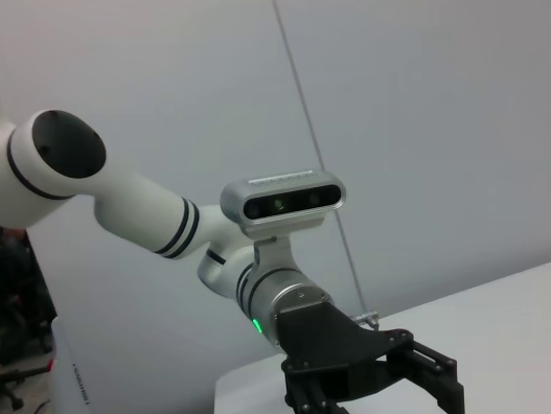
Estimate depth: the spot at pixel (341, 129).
It's about 851mm away.
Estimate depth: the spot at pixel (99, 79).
It's about 827mm away.
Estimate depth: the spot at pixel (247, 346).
It's about 880mm away.
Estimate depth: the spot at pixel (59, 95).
It's about 827mm away.
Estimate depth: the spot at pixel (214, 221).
It's about 603mm away.
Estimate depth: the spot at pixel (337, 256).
It's about 878mm away.
